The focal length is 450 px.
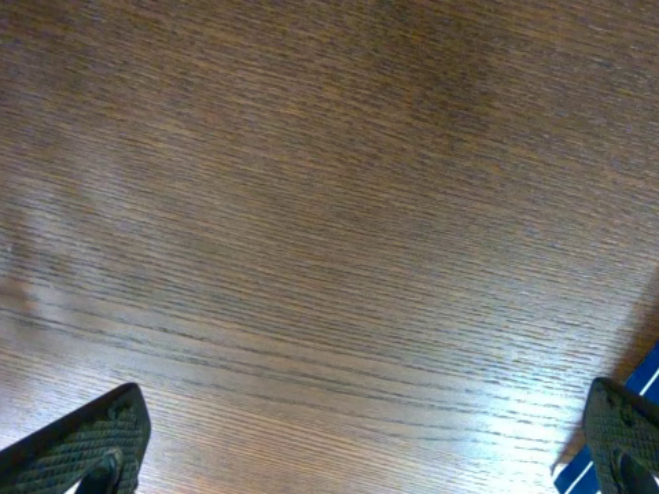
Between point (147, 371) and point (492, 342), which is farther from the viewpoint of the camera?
point (147, 371)

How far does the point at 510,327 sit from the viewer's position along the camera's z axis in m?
0.148

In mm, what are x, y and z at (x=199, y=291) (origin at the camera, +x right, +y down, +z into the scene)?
(-45, 16, 162)

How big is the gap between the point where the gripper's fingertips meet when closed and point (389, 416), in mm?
83

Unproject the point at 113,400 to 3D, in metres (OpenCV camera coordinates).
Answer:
(-0.040, 0.029, 0.087)

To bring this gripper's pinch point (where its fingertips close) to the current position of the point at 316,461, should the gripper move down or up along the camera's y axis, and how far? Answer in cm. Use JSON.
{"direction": "down", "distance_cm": 5.5}

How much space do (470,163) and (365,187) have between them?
3.2 cm

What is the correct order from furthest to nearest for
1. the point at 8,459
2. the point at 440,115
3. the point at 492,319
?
the point at 492,319 → the point at 440,115 → the point at 8,459

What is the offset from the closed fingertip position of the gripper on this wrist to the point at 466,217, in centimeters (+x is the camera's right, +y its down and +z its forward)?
(3.5, -4.3, 4.2)

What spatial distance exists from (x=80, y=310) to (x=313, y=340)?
8.8cm

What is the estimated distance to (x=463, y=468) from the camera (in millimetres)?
174

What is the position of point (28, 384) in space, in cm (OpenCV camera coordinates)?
(-12.2, 5.6, 19.1)

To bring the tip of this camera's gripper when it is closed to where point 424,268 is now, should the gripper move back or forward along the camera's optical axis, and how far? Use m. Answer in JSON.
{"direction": "forward", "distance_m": 0.050}

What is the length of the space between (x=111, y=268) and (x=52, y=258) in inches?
0.86

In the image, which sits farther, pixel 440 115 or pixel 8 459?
pixel 440 115

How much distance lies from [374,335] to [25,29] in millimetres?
143

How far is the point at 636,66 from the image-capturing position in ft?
0.373

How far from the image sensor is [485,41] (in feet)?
0.387

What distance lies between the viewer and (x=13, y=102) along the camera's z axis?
14.7cm

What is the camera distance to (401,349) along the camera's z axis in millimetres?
158

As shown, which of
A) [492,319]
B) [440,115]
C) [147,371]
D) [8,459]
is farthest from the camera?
[147,371]

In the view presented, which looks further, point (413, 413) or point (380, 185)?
point (413, 413)

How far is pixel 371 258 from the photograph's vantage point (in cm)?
14.7

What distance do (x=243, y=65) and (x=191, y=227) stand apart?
0.181ft

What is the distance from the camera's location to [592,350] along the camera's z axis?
14.6 centimetres

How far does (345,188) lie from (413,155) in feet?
0.077

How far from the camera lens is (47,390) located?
0.626 ft
